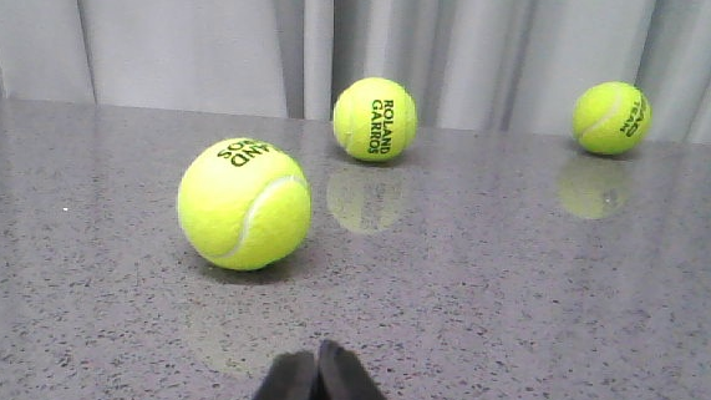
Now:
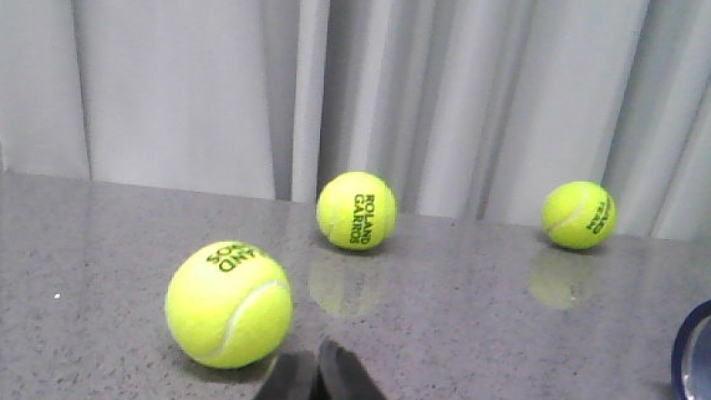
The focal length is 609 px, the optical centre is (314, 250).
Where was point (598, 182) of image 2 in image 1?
[631, 82]
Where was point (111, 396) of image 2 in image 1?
[126, 298]
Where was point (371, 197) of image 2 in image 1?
[390, 102]
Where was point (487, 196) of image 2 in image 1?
[511, 107]
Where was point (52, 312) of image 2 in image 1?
[62, 223]
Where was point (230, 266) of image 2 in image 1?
[243, 160]
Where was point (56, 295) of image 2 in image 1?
[65, 208]
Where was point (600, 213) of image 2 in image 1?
[635, 114]
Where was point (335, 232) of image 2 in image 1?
[353, 142]
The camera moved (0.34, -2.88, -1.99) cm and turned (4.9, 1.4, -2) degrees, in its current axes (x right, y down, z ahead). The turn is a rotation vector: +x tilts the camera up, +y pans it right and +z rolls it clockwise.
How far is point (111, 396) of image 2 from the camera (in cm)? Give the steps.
Match in image 1: (126, 298)
Lens distortion: small
With the camera's turn undone = (126, 298) rotated by (-4.9, -1.4, 2) degrees = (105, 344)
Parallax in y = 344 - 396 = -52 px
Pixels from centre = 344 - 250 = 94 px
Depth = (focal length × move down - pixels from centre × move ahead) / parallax = (609 × (-2.88) - 94 × (-1.99)) / (-52) = (-1753.92 - (-187.06)) / (-52) = -1566.86 / (-52) = 30.1 cm
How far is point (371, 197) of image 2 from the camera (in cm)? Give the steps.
Match in image 1: (390, 102)
Lens distortion: small
With the camera's turn undone = (390, 102) rotated by (-4.9, -1.4, 2) degrees = (378, 159)
Parallax in y = 159 - 197 = -38 px
Pixels from centre = 159 - 250 = -91 px
Depth = (focal length × move down - pixels from centre × move ahead) / parallax = (609 × (-2.88) - (-91) × (-1.99)) / (-38) = (-1753.92 - 181.09) / (-38) = -1935.01 / (-38) = 50.9 cm
